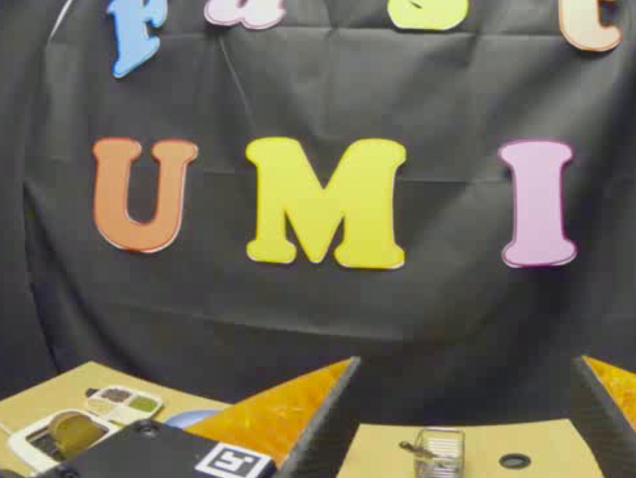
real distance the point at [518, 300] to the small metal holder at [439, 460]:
44.9 centimetres.
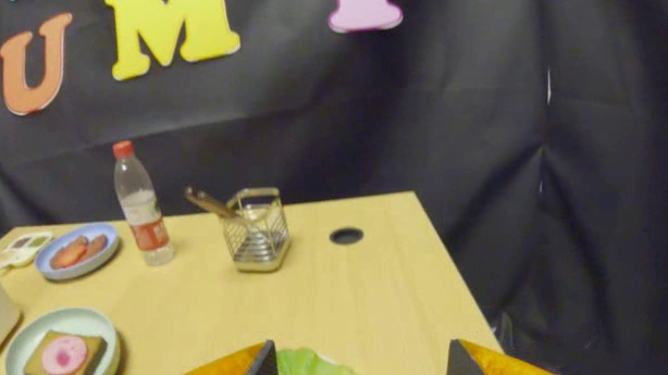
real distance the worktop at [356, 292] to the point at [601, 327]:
60.6 centimetres.
